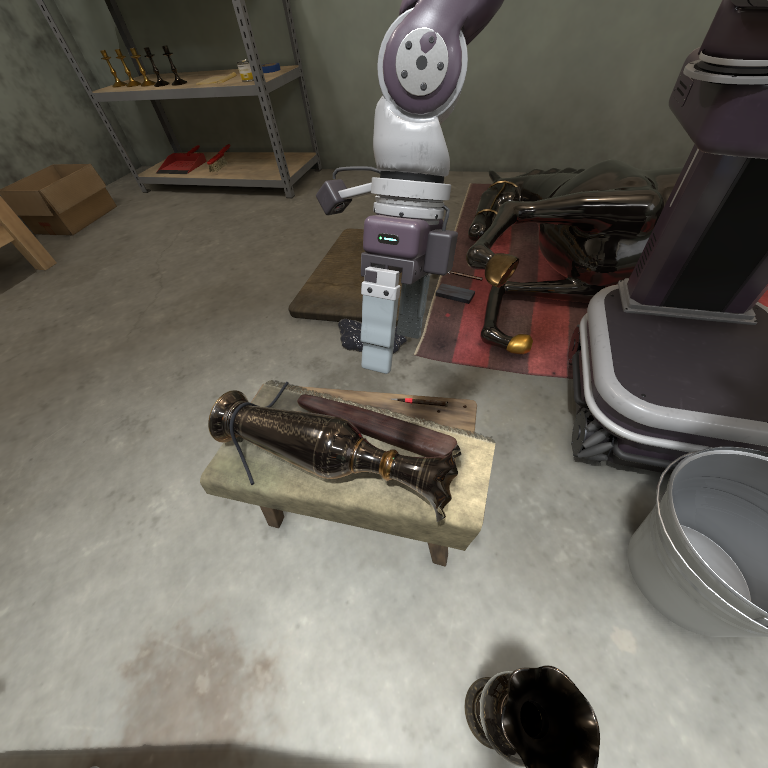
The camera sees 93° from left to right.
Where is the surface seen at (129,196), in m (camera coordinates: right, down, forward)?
(-1.658, -1.222, 2.369)

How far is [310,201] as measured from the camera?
2072 mm

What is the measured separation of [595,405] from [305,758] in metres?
0.852

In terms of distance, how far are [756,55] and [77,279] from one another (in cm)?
228.2

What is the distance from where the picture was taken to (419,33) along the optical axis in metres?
0.247

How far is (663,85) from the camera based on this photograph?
1.669m

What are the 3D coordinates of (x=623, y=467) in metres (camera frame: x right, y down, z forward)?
(0.581, 0.203, 0.882)

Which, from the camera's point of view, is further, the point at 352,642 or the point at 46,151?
the point at 46,151

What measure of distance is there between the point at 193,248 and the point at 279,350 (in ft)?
3.225

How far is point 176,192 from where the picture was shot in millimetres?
2344

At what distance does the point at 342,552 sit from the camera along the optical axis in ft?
2.654

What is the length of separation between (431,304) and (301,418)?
35.88 inches

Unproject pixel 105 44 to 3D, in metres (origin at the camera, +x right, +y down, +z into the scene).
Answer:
(-1.689, -2.059, 2.205)

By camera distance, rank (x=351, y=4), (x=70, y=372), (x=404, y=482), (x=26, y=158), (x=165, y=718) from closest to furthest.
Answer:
(x=404, y=482)
(x=165, y=718)
(x=70, y=372)
(x=351, y=4)
(x=26, y=158)

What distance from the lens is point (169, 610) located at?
762 mm

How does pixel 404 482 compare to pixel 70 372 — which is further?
pixel 70 372

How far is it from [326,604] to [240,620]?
6.95 inches

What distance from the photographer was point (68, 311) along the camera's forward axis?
1.540 meters

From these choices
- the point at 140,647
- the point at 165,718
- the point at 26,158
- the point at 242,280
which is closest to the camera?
the point at 165,718

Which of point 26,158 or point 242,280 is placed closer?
point 242,280

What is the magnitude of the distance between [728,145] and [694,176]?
0.275m

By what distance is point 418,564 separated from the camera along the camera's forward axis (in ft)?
2.558

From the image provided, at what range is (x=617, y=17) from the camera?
5.109ft
